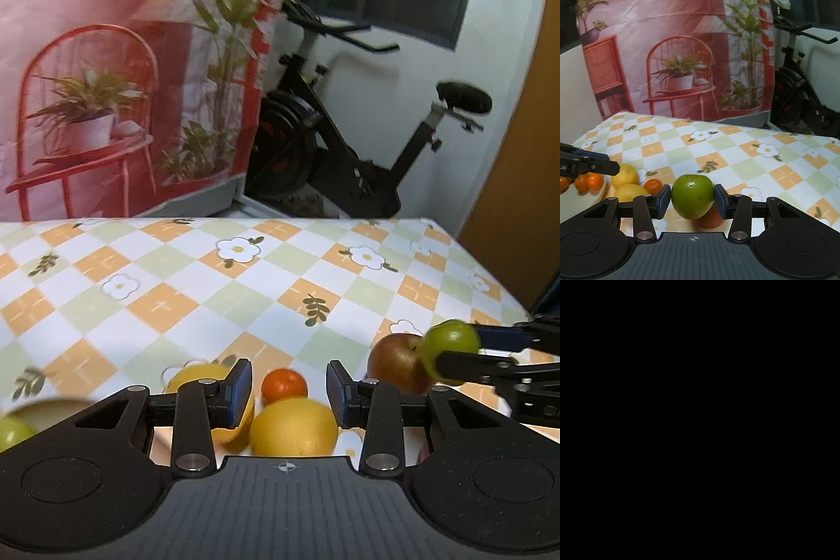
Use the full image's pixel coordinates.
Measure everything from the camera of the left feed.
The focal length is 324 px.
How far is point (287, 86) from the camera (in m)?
1.15
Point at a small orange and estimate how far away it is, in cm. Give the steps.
Pixel: (284, 385)
Edge pixels: (260, 390), (304, 379)
Size in the image = sqrt((304 - 260)^2 + (390 - 379)^2) = 45 px
Real size ≈ 3.6 cm
Depth = focal length * real size / size in the image = 324 * 3.6 / 45 = 25.9 cm
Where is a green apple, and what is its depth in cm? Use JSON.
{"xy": [449, 345], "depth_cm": 19.7}
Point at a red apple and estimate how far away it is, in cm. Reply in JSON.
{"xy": [395, 360], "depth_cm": 24.7}
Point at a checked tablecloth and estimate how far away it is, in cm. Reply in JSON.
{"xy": [165, 276], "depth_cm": 34.9}
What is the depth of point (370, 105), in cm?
125.5
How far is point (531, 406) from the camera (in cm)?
11.9
